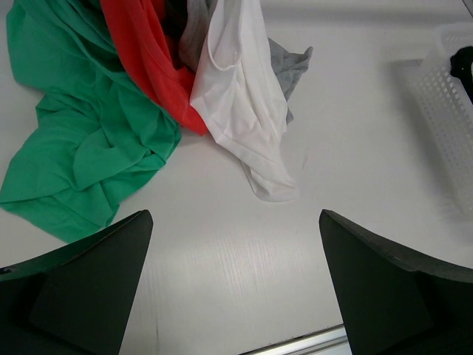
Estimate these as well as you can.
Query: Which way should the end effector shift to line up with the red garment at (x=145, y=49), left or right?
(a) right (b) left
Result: (b)
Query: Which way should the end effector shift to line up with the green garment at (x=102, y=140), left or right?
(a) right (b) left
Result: (b)
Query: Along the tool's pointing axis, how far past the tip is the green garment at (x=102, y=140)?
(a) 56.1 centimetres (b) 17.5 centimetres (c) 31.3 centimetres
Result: (b)
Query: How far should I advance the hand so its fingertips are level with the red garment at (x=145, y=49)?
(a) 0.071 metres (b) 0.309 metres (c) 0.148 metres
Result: (c)
